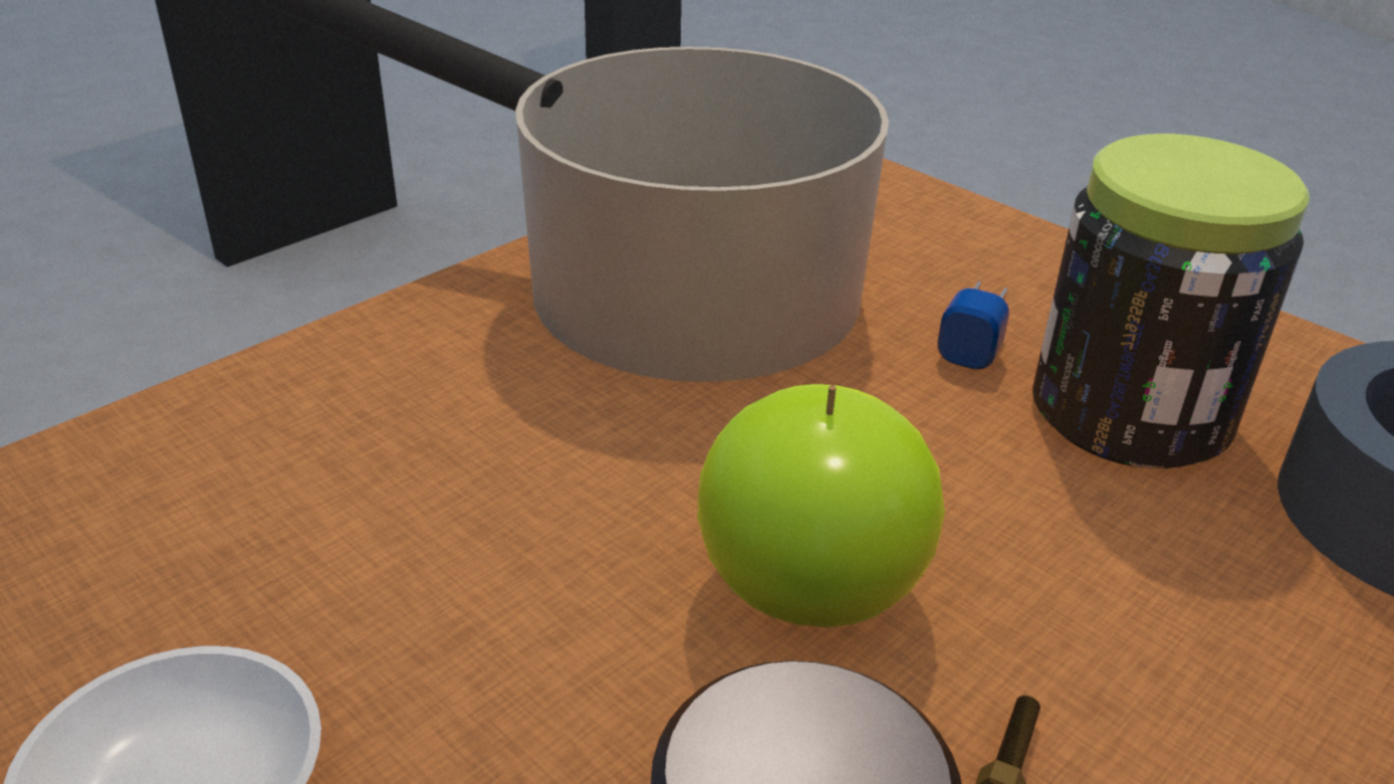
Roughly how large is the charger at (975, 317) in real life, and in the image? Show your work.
True span ≈ 3.6 cm
Edge pixels: (963, 367), (982, 290)
Span in the image = √((982 - 963)² + (367 - 290)²) = 79 px
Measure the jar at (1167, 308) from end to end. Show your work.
True span ≈ 13.4 cm
Edge pixels: (1128, 464), (1210, 138)
Span in the image = √((1210 - 1128)² + (464 - 138)²) = 336 px
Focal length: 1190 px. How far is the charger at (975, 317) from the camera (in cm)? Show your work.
Depth = focal length × true span / span in the image = 1190 × 3.6 / 79 = 54.2 cm
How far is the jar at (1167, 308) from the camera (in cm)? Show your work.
Depth = focal length × true span / span in the image = 1190 × 13.4 / 336 = 47.5 cm
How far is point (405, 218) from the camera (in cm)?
265.5
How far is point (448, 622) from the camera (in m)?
0.411
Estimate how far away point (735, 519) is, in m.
0.379
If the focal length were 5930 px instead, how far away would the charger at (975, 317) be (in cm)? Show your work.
Depth = focal length × true span / span in the image = 5930 × 3.6 / 79 = 270.2 cm
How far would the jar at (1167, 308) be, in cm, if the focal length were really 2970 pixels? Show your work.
Depth = focal length × true span / span in the image = 2970 × 13.4 / 336 = 118.4 cm
